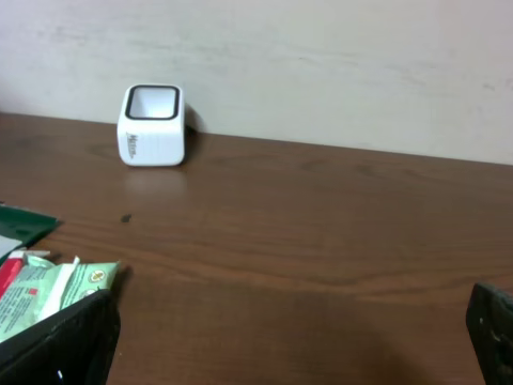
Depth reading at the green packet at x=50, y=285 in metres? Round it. The camera is 0.27 m from the green packet at x=50, y=285.
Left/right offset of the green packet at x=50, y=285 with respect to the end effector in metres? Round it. Maybe 0.19 m to the left.
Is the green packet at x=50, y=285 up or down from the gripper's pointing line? For pointing at the green packet at x=50, y=285, the required vertical shift in the gripper frame is down.
